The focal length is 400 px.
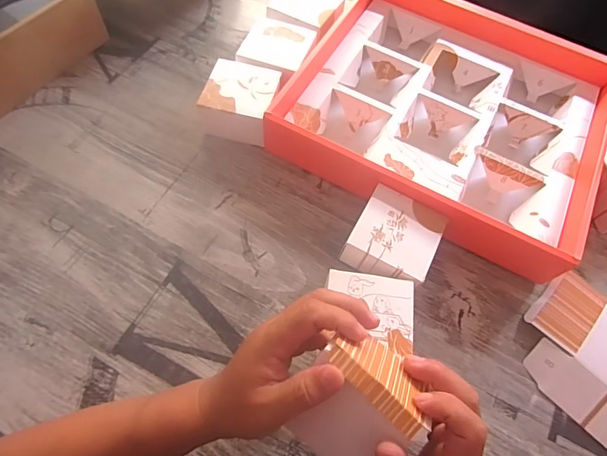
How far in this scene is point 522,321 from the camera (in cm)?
44.2

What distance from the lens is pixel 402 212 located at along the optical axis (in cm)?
43.6

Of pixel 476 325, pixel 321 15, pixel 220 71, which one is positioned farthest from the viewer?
pixel 321 15

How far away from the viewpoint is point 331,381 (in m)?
0.269

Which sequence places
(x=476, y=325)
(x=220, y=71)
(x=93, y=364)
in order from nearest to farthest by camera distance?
(x=93, y=364) < (x=476, y=325) < (x=220, y=71)

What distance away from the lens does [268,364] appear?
11.30 inches

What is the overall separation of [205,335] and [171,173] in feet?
0.680

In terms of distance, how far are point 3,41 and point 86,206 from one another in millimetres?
218

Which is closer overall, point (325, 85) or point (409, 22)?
point (325, 85)

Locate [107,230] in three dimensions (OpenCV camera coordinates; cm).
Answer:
(-22.5, 0.3, 46.3)

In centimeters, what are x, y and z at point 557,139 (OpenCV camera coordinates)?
(32.8, -11.4, 51.9)

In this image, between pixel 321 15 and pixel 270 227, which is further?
pixel 321 15

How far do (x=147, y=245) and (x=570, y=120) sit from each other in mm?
562

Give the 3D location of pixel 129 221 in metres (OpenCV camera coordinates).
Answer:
(-0.203, -0.008, 0.469)

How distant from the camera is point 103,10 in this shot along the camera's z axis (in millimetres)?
557

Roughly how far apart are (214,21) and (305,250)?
0.415m

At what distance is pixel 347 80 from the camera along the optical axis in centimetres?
55.8

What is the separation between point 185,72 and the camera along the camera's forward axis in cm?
58.0

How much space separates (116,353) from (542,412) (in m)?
0.435

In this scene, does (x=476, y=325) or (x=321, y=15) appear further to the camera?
(x=321, y=15)

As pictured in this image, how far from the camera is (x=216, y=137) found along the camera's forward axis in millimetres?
532

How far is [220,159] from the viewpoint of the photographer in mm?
515

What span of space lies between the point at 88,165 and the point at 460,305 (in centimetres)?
47.2
